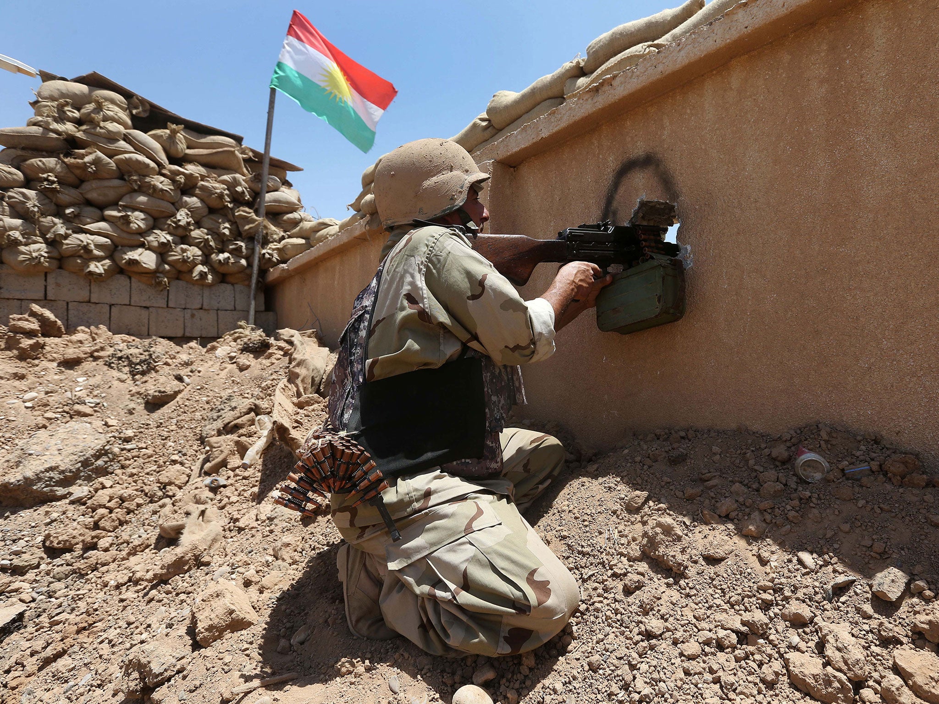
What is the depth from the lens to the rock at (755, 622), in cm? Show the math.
Edges: (743, 614), (765, 631)
Actual span parallel to the image plane ~ 7.3 cm
Apparent span = sqrt((765 - 743)**2 + (631 - 614)**2) = 28 px
Focal length ~ 550 px
Depth = focal length * actual span / apparent span = 550 * 7.3 / 28 = 143.4 cm
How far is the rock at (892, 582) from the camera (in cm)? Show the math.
Edges: (897, 568), (880, 598)
Actual span parallel to the image plane ~ 8.3 cm
Apparent span = sqrt((897 - 880)**2 + (598 - 568)**2) = 34 px
Depth = focal length * actual span / apparent span = 550 * 8.3 / 34 = 134.3 cm
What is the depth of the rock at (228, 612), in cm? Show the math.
Edges: (192, 624), (248, 598)
Actual span parallel to the image plane ~ 22.8 cm
Apparent span = sqrt((248 - 192)**2 + (624 - 598)**2) = 62 px
Depth = focal length * actual span / apparent span = 550 * 22.8 / 62 = 202.3 cm
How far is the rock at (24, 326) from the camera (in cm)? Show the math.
Edges: (8, 324), (41, 329)
Actual span parallel to the image plane ~ 29.8 cm
Apparent span = sqrt((41 - 8)**2 + (329 - 324)**2) = 33 px
Depth = focal length * actual span / apparent span = 550 * 29.8 / 33 = 496.7 cm
